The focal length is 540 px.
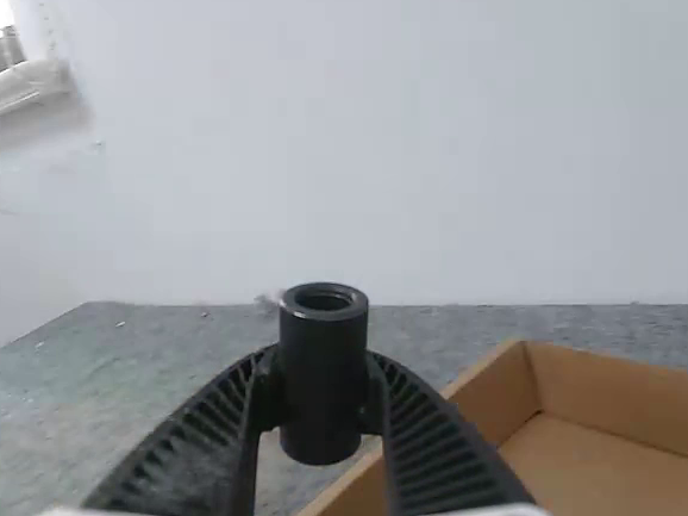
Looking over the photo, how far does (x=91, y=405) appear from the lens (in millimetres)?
455

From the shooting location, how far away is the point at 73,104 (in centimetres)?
59.3

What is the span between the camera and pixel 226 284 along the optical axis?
1.947 feet

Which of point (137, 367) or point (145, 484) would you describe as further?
point (137, 367)

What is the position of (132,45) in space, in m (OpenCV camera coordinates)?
(-0.204, -0.205, 0.522)

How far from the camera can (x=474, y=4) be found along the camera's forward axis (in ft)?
1.19

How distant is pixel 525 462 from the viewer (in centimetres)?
25.4

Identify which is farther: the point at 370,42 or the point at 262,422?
the point at 370,42

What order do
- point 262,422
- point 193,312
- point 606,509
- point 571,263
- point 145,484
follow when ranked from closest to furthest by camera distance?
1. point 145,484
2. point 262,422
3. point 606,509
4. point 571,263
5. point 193,312

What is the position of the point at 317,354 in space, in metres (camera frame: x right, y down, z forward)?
(-0.005, 0.020, 0.110)

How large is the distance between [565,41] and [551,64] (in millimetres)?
16

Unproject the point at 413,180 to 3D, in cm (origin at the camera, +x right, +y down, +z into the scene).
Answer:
(5.7, -6.4, 44.0)

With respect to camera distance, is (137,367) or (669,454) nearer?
(669,454)

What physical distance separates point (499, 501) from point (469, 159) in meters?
0.36

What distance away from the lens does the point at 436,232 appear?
0.45 meters

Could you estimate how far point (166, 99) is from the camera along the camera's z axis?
0.53m

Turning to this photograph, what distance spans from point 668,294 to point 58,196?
657mm

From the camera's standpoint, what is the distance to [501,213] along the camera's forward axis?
41.5 cm

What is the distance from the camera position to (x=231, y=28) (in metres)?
0.46

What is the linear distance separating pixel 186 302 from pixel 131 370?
14.2 cm

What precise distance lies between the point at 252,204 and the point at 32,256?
407mm

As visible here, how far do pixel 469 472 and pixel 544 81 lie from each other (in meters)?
0.34

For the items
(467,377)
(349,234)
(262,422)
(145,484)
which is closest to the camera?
(145,484)
